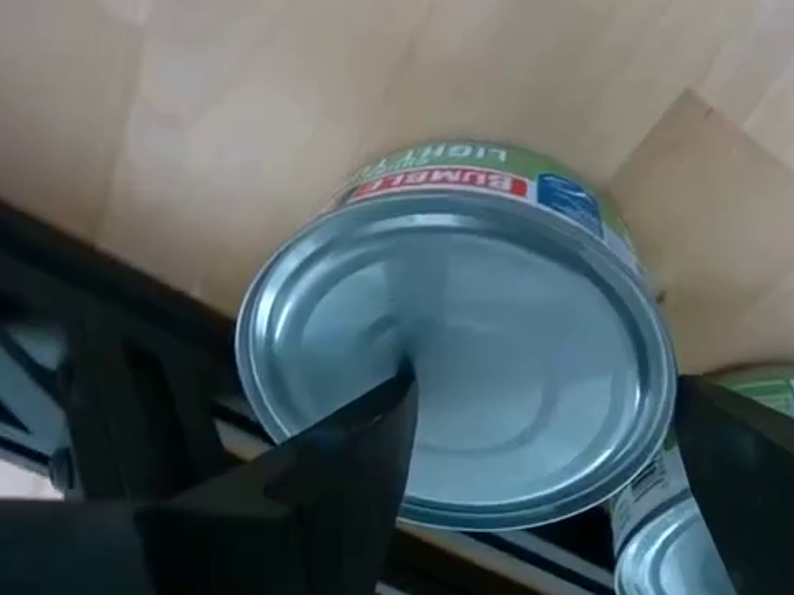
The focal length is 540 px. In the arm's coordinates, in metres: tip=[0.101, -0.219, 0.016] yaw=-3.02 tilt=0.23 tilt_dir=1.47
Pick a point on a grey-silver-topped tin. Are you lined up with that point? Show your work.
Grey-silver-topped tin: at (460, 372)
Where the gripper would land: (528, 396)
Error right in the image: about -0.013 m
Error up in the image: about 0.007 m
Image right, in the arm's axes = (cos(yaw), sin(yaw)) = (cos(-3.02), sin(-3.02)) = (-0.993, -0.121)
Image up, in the arm's axes = (-sin(yaw), cos(yaw)) = (0.121, -0.993)
Move = error right * image right + error up * image up = -0.013 * (-0.993, -0.121) + 0.007 * (0.121, -0.993) = (0.014, -0.005) m
Target = tip + move = (0.101, -0.219) + (0.014, -0.005) = (0.115, -0.224) m
Distance to move = sqrt(0.014^2 + (-0.005)^2) = 0.015 m
Lined up (within 0.02 m)? 0.015 < 0.02, so yes
